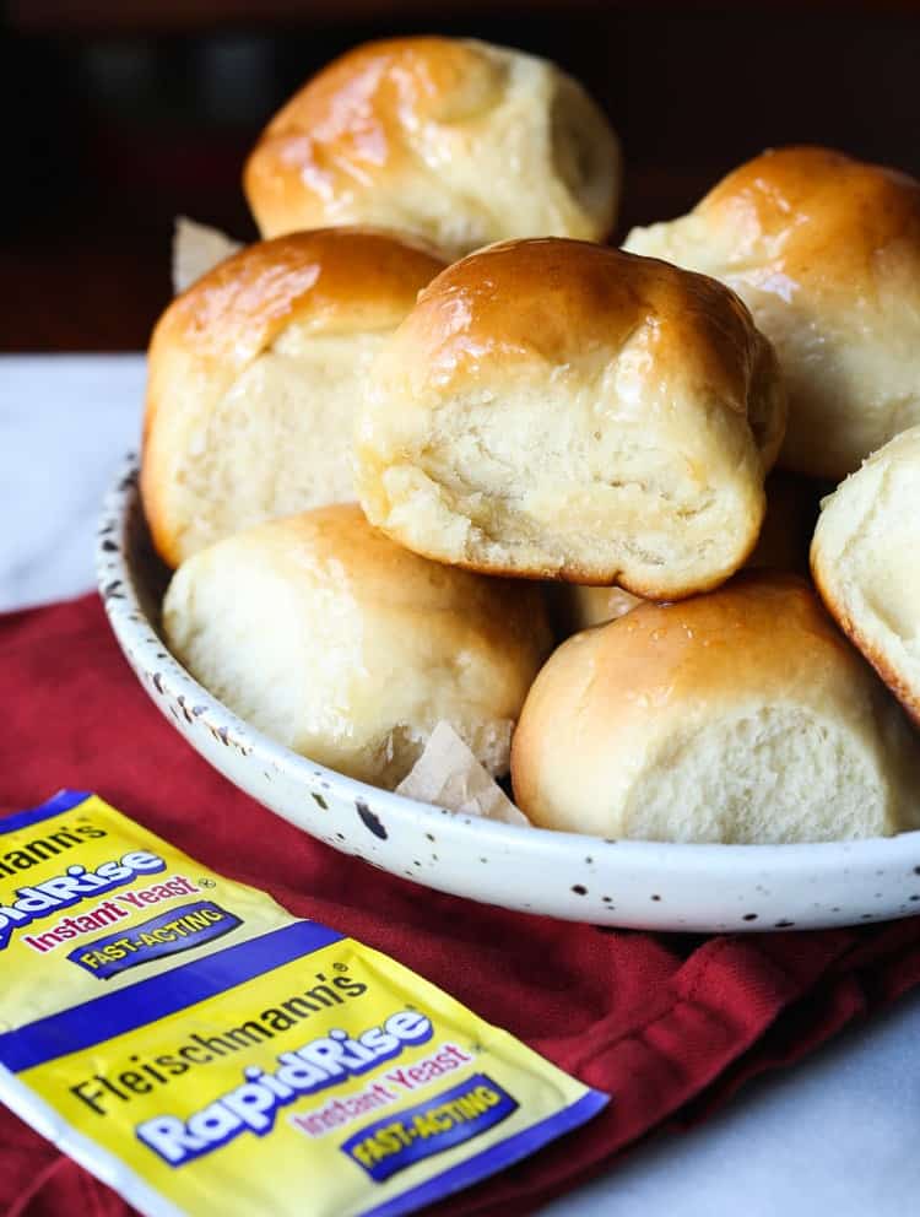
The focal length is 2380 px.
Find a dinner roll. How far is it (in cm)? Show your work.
Location: (573, 422)
Endpoints: (363, 404), (779, 437)
Size in the image = √((779 − 363)² + (437 − 404)²) = 417 px
Real size ≈ 7.0 cm
Distance = focal length × real size / size in the image = 2380 × 7.0 / 417 = 40.0 cm
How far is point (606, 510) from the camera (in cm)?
40.2
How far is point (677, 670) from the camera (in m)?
0.388
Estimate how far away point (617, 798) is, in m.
0.385
